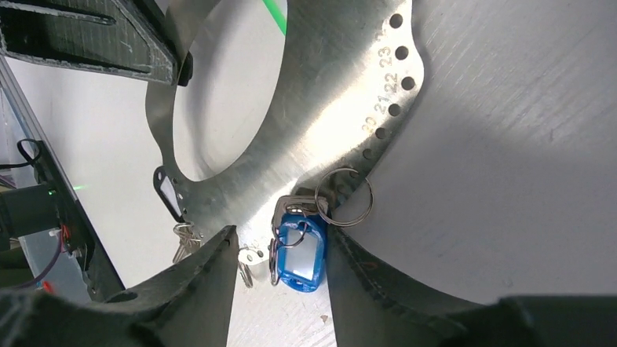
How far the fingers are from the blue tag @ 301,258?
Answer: My estimate: 1.6 centimetres.
